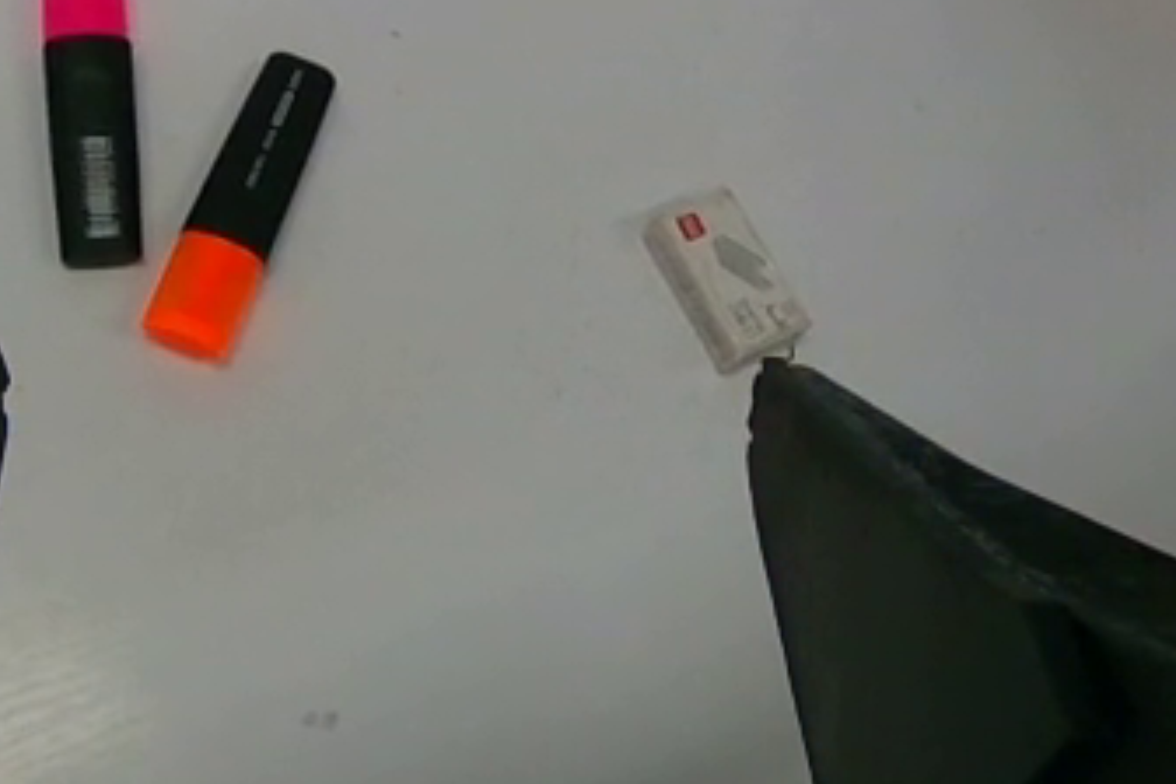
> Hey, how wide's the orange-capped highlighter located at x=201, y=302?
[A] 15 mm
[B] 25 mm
B
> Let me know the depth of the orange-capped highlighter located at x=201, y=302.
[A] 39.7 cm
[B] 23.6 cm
A
